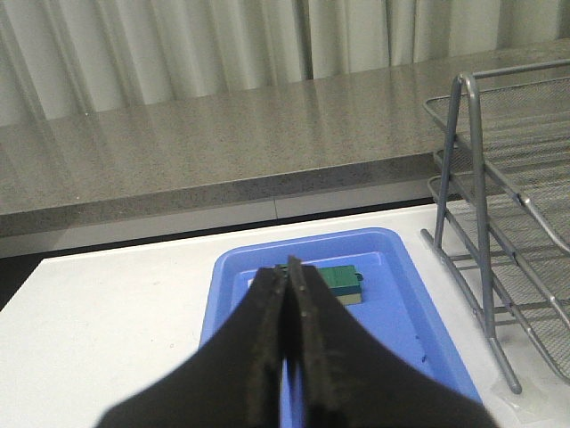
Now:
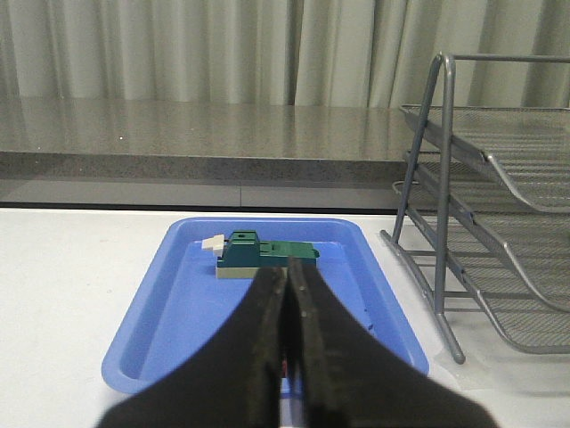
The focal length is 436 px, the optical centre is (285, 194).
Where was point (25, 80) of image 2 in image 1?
[48, 103]
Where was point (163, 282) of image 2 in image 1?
hidden
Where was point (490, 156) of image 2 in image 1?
[527, 200]
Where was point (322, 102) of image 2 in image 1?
[342, 70]
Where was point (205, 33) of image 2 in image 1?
[210, 22]
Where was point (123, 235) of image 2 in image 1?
[173, 273]
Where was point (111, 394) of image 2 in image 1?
out of view
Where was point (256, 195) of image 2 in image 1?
[290, 207]
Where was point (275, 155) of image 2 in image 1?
[303, 166]
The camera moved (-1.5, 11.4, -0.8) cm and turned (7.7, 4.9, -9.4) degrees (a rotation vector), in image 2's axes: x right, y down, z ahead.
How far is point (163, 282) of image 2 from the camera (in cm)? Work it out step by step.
In image 1: hidden, so can't triangulate
Depth by eye ≈ 48.7 cm
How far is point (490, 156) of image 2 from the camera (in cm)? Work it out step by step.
In image 1: (527, 200)
Lens distortion: small
Without the rotation = (527, 200) rotated by (-7.7, -4.9, 9.4) degrees = (475, 293)
Shift in y = 293 − 156 = 137 px
Pixels from centre = 293 − 194 = 99 px
Depth = (focal length × move down − pixels from centre × move ahead) / shift = (436 × 11.4 − 99 × (-0.8)) / 137 = (4970.4 − (-79.2)) / 137 = 5049.6 / 137 = 36.9 cm
